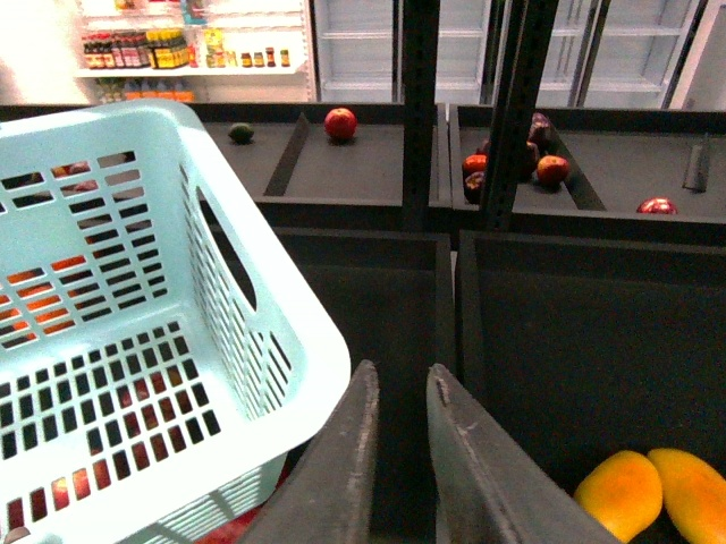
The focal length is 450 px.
- How much extra depth does the surface at column 101, row 192 have over the surface at column 472, row 467?
Options: 135 mm | 268 mm
- 268 mm
- distance the surface at column 472, row 467 and the surface at column 101, row 192
Options: 1012 mm | 354 mm | 599 mm
- 354 mm
- Now determine: the surface at column 193, row 197 or the surface at column 420, row 151, which is farther from the camera?
Options: the surface at column 193, row 197 | the surface at column 420, row 151
- the surface at column 420, row 151
- What's the range from the camera to the surface at column 526, row 330?
Options: 1073 mm | 712 mm
- 712 mm
- how far between the surface at column 193, row 197 and the surface at column 432, row 304
Options: 1179 mm | 781 mm | 343 mm | 517 mm
- 517 mm
- Between the surface at column 134, row 285 and the surface at column 432, row 304, which is further from where the shot was taken?
Options: the surface at column 134, row 285 | the surface at column 432, row 304
- the surface at column 432, row 304
- distance from the surface at column 526, row 330 to the surface at column 134, row 285?
Options: 563 mm | 1056 mm
- 563 mm
